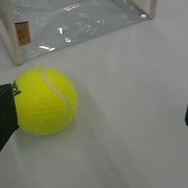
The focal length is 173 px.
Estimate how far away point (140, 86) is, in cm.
22.8
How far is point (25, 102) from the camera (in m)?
0.14
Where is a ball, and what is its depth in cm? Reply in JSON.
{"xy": [44, 101], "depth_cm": 14.4}
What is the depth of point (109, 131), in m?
0.19
